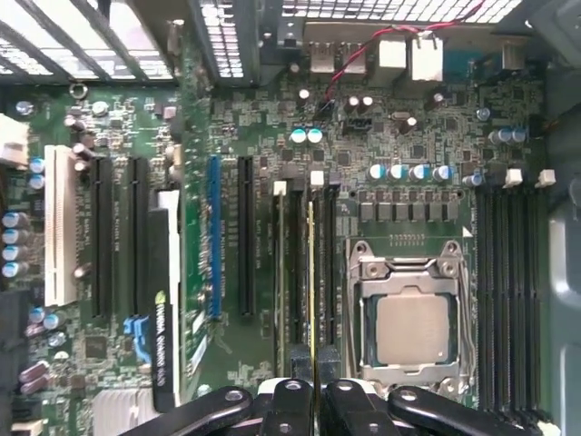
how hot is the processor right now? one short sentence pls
Can't tell the processor's temperature from a photo.
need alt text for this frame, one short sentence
A gripper reaches over a green computer motherboard with a CPU, memory slots and expansion slots.
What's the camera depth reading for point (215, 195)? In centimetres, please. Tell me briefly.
It's roughly 20.3 cm from the lens.
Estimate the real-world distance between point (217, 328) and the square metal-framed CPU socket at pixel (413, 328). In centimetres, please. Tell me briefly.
My estimate is 11.5 cm.
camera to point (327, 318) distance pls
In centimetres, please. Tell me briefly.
Around 21.0 cm.
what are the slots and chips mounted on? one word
Motherboard
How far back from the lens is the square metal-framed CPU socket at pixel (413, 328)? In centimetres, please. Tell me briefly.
Estimated at 21.0 cm.
